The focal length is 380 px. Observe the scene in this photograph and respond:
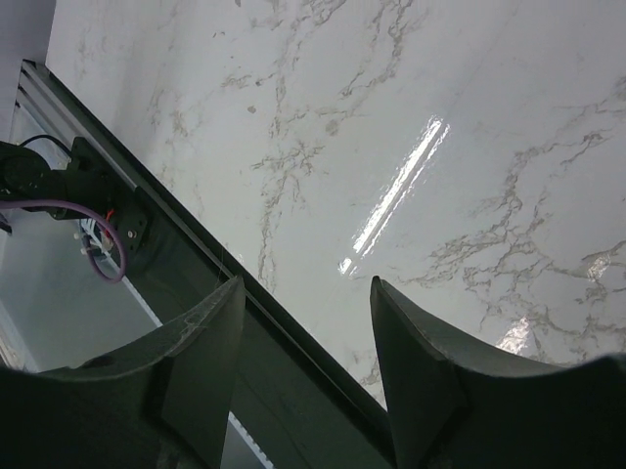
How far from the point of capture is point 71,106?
21.91 inches

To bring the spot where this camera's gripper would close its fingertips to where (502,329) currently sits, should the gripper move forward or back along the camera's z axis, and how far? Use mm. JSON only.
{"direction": "forward", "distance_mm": 115}

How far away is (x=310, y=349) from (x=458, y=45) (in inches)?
10.97

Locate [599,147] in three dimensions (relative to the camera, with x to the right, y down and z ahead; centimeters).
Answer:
(17.1, -5.3, 22.5)

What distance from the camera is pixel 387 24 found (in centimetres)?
28.7

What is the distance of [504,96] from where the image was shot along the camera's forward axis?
0.25 meters

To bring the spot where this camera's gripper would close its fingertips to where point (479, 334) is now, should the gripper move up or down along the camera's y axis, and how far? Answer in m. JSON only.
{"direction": "down", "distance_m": 0.051}

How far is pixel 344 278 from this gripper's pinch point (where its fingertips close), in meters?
0.18

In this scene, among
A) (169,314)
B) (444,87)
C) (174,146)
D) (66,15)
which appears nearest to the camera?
(444,87)

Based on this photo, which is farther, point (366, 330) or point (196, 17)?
point (196, 17)

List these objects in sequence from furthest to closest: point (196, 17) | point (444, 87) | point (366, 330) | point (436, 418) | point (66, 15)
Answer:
point (66, 15), point (196, 17), point (366, 330), point (444, 87), point (436, 418)

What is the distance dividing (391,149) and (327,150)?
0.191ft

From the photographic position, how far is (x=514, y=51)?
24.4 centimetres

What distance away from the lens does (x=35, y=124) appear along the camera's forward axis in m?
0.62

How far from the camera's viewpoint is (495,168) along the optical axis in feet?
0.84

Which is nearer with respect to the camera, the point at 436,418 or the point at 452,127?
the point at 436,418

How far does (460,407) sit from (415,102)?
0.852 feet

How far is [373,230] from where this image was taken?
0.31m

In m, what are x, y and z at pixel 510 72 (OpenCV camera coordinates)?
(0.129, -0.106, 0.246)

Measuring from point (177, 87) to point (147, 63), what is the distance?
0.06 metres

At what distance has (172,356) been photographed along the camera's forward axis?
0.08 m

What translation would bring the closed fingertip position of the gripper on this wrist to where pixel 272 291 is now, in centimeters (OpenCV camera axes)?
(-3.6, 3.5, 22.8)

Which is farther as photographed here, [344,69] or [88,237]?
[88,237]

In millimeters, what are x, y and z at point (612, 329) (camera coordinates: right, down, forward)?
(183, 57, 230)

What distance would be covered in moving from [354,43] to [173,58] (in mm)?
227

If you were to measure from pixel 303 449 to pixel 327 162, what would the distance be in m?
0.28

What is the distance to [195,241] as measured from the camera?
0.44 meters
